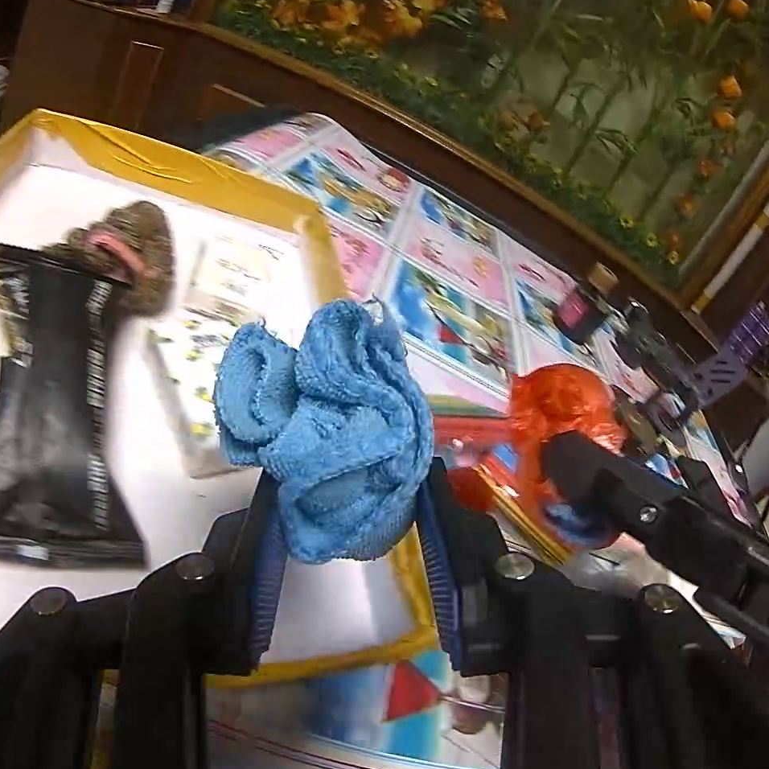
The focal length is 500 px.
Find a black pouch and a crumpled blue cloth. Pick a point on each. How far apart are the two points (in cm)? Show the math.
Black pouch: at (52, 421), depth ≈ 14.3 cm
Crumpled blue cloth: at (330, 437), depth ≈ 10.0 cm
Difference across the image ≈ 9.7 cm
Depth difference = 14.3 - 10.0 = 4.3 cm
Total distance = √(difference across the image² + depth difference²) = √(9.7² + 4.3²) = 10.6 cm
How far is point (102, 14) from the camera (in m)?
1.075
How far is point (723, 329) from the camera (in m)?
1.412
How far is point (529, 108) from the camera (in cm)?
129.1
